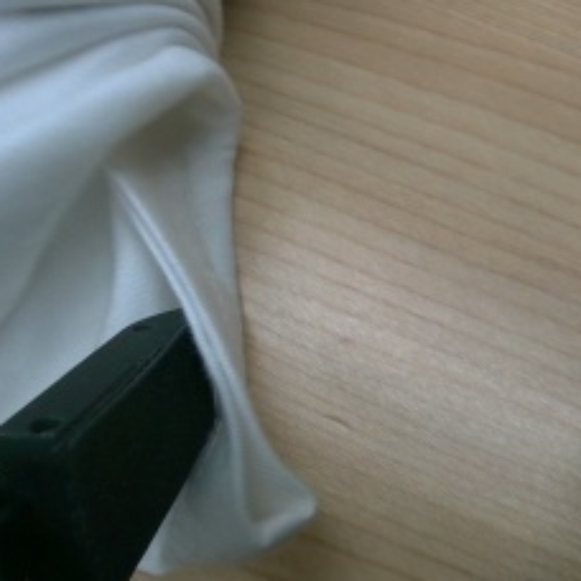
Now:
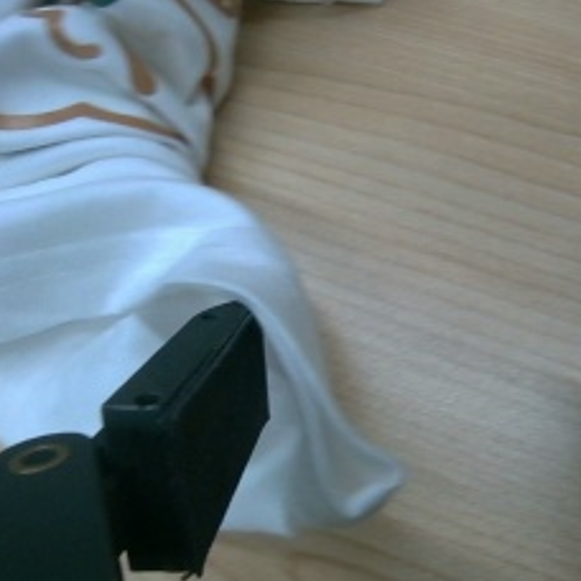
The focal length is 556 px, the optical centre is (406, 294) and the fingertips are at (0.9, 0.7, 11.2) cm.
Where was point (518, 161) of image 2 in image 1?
out of view
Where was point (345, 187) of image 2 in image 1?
[415, 162]
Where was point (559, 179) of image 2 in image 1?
out of view
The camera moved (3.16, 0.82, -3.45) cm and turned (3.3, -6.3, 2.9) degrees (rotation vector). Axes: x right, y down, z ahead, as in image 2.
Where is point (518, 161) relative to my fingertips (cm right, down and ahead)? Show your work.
Same point in image 1: out of view, so can't triangulate
Depth by eye ~ 15.5 cm
Right of the camera = (x - centre x) * depth / focal length = (518 - 406) * 15.5 / 556 = 3.1 cm
Down from the camera = (y - centre y) * depth / focal length = (161 - 294) * 15.5 / 556 = -3.7 cm
From the fingertips = (right, down, depth) - fingertips = (3.1, -3.7, 15.5) - (0.9, 0.7, 11.2) = (2.2, -4.4, 4.3) cm
Is that point where the fingertips would close? no
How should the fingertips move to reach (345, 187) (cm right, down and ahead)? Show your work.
Same point in image 1: (415, 162)
Lens distortion: small
Corrected for the turn = (415, 162) rotated by (-3.3, 6.3, -2.9) degrees = (470, 193)
Parallax in x = 470 - 345 = 125 px
Pixels from centre = 470 - 406 = 64 px
Depth = (focal length * move right - pixels from centre * move ahead) / parallax = (556 * 3.16 - 64 * (-3.45)) / 125 = (1756.96 - (-220.8)) / 125 = 1977.76 / 125 = 15.8 cm
Right of the camera = (x - centre x) * depth / focal length = (345 - 406) * 15.8 / 556 = -1.7 cm
Down from the camera = (y - centre y) * depth / focal length = (187 - 294) * 15.8 / 556 = -3.0 cm
From the fingertips = (right, down, depth) - fingertips = (-1.7, -3.0, 15.8) - (0.9, 0.7, 11.2) = (-2.6, -3.7, 4.6) cm
Is that point where the fingertips would close? no
